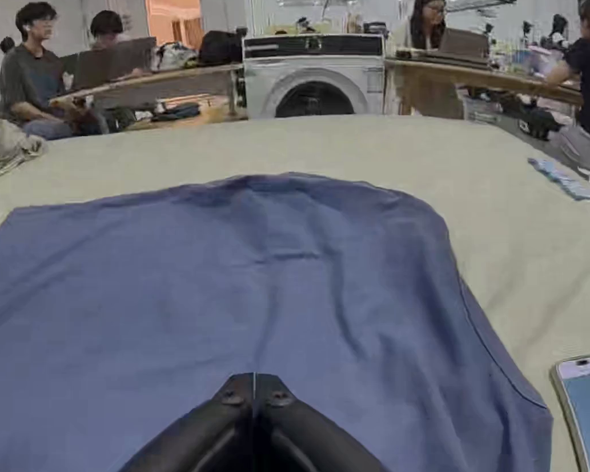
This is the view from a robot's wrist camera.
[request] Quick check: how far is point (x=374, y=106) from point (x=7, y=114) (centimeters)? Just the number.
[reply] 190.9
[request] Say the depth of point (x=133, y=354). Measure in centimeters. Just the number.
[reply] 22.6
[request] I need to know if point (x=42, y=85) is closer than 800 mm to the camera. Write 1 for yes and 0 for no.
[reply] 0
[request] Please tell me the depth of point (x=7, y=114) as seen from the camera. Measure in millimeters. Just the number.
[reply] 1213
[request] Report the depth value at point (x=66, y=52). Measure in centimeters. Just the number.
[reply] 405.2
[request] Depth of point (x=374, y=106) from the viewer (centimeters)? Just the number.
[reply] 129.5
